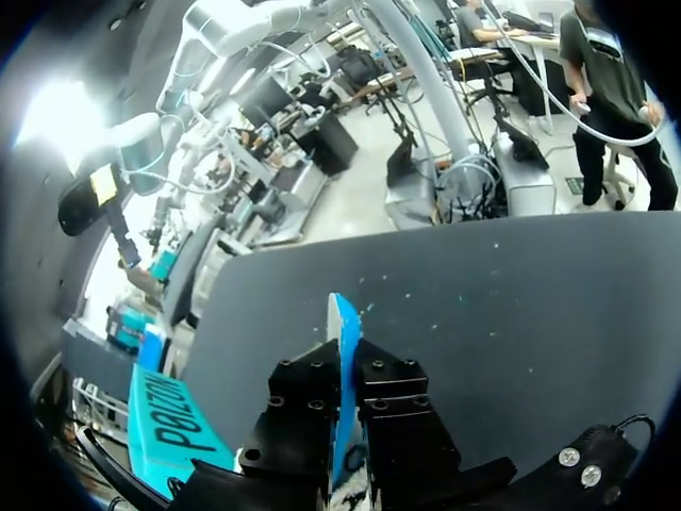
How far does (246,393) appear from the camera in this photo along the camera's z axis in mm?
277

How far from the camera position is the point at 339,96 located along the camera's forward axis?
3069 mm

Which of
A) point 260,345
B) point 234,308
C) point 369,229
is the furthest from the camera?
point 369,229

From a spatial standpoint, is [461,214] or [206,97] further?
[206,97]

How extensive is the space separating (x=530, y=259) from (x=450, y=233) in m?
0.09

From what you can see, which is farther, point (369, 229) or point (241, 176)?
point (241, 176)

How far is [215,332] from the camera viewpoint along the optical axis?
43.5cm

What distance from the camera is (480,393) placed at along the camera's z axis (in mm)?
131

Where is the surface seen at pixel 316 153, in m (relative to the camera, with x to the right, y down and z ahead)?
(-0.297, -1.051, 2.003)

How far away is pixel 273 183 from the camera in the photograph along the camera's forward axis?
71.01 inches

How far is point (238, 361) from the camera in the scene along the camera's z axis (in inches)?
12.92

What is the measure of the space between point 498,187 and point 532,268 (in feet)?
2.86

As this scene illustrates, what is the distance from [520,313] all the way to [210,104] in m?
6.20

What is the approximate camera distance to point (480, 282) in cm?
17.9

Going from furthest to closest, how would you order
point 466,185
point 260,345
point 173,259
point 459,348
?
1. point 173,259
2. point 466,185
3. point 260,345
4. point 459,348

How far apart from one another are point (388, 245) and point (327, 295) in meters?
0.10

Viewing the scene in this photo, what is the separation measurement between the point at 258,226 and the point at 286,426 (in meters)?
2.90

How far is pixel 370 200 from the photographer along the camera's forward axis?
160.5 centimetres

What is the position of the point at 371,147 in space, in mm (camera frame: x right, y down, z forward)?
(254, -1175, 2096)

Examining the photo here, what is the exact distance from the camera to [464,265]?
19.7 centimetres

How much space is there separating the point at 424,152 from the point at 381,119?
1840 mm

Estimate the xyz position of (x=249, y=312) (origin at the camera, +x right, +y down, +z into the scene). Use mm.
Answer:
(-180, 93, 381)

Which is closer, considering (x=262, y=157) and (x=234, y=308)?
(x=234, y=308)
